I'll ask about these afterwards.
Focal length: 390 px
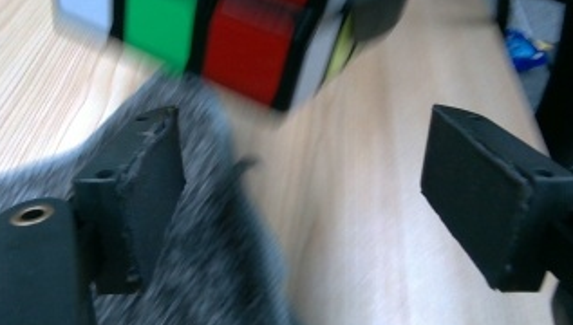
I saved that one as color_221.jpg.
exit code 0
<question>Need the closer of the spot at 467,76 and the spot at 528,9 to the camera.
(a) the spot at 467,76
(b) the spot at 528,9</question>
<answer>(a)</answer>
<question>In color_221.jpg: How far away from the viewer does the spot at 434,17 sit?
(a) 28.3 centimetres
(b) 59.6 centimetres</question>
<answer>(a)</answer>
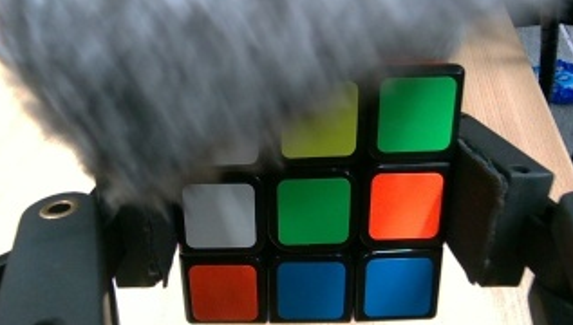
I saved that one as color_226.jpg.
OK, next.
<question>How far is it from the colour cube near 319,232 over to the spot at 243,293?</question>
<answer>2.4 centimetres.</answer>
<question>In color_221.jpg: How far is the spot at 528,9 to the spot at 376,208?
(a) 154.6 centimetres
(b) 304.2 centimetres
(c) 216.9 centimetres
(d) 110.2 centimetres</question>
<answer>(a)</answer>
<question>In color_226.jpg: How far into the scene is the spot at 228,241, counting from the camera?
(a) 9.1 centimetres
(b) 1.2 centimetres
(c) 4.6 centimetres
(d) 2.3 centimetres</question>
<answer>(a)</answer>
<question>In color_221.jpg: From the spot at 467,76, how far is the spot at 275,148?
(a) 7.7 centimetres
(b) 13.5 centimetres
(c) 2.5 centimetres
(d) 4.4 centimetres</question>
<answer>(b)</answer>
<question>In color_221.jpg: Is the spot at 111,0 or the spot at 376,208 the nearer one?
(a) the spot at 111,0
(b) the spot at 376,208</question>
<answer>(a)</answer>
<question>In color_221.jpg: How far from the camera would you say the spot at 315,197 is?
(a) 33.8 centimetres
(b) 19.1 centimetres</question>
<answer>(b)</answer>
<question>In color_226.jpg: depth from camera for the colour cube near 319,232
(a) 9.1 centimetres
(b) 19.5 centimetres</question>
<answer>(a)</answer>
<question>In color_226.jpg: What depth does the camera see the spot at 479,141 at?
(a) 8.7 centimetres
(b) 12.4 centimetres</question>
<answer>(a)</answer>
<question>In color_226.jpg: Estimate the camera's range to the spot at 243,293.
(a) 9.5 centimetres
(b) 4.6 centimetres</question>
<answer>(a)</answer>
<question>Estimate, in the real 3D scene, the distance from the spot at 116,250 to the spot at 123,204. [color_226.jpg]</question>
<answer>1.0 centimetres.</answer>
